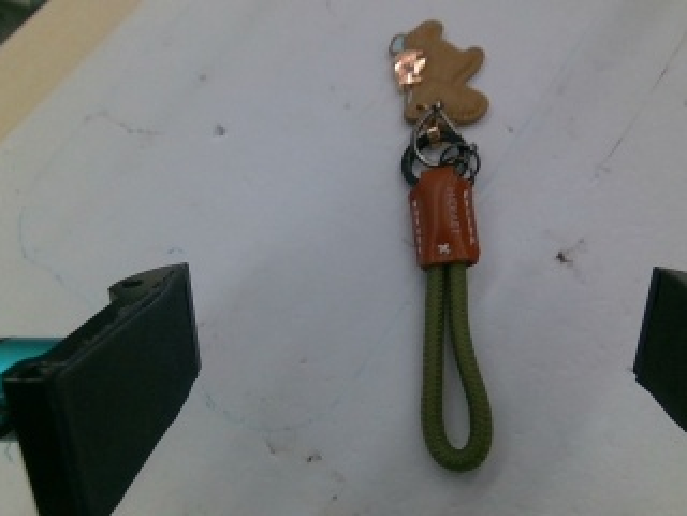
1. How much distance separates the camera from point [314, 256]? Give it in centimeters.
18.5
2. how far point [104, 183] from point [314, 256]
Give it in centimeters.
10.5
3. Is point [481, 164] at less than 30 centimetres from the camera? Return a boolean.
true
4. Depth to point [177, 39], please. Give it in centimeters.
23.7
